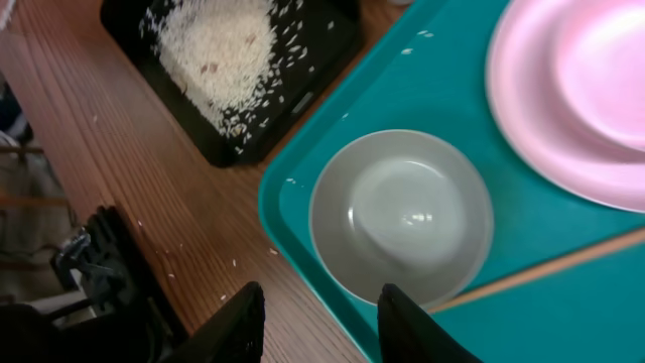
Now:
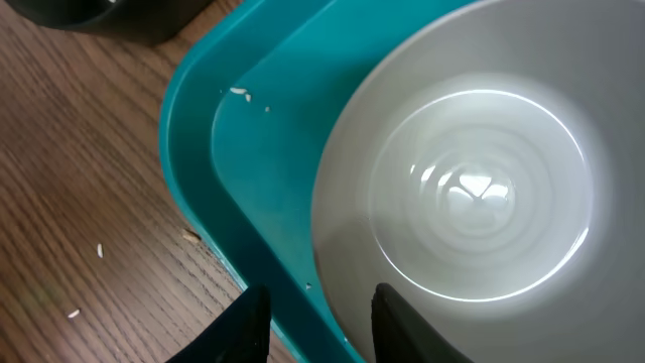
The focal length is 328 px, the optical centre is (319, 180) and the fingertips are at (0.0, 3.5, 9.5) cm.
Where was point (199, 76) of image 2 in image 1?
[272, 176]
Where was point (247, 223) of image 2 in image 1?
[300, 243]
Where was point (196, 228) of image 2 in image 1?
[276, 246]
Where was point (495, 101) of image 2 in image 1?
[405, 167]
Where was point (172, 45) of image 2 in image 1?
[262, 164]
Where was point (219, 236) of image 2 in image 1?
[285, 247]
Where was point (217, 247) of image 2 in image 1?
[287, 255]
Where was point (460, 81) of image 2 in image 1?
[385, 160]
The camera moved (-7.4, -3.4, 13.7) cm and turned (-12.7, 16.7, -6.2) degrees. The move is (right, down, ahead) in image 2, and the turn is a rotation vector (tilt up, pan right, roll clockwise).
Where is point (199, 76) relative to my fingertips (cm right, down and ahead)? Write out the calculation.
Match in image 1: (272, 176)
Lens distortion: small
Corrected for the turn = (272, 176) rotated by (12.7, -16.7, 6.2) degrees = (169, 86)
Disparity in x = 169 - 199 = -30 px
Pixels from centre = 169 - 319 = -150 px
Depth = (focal length * move right - pixels from centre * move ahead) / disparity = (328 * (-7.4) - (-150) * 13.7) / (-30) = (-2427.2 - (-2055)) / (-30) = -372.2 / (-30) = 12.4 cm
Right of the camera = (x - centre x) * depth / focal length = (199 - 319) * 12.4 / 328 = -4.5 cm
Down from the camera = (y - centre y) * depth / focal length = (76 - 180) * 12.4 / 328 = -3.9 cm
From the fingertips = (right, down, depth) - fingertips = (-4.5, -3.9, 12.4) - (0.0, 3.5, 9.5) = (-4.5, -7.4, 2.9) cm
Would closing now pinch that exact spot? no
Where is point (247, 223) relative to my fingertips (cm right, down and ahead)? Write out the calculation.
Match in image 1: (300, 243)
Lens distortion: small
Corrected for the turn = (300, 243) rotated by (12.7, -16.7, 6.2) degrees = (197, 163)
Disparity in y = 163 - 223 = -60 px
Pixels from centre = 163 - 180 = -17 px
Depth = (focal length * move down - pixels from centre * move ahead) / disparity = (328 * (-3.4) - (-17) * 13.7) / (-60) = (-1115.2 - (-232.9)) / (-60) = -882.3 / (-60) = 14.7 cm
Right of the camera = (x - centre x) * depth / focal length = (247 - 319) * 14.7 / 328 = -3.2 cm
Down from the camera = (y - centre y) * depth / focal length = (223 - 180) * 14.7 / 328 = 1.9 cm
From the fingertips = (right, down, depth) - fingertips = (-3.2, 1.9, 14.7) - (0.0, 3.5, 9.5) = (-3.2, -1.6, 5.2) cm
Would closing now pinch that exact spot? no
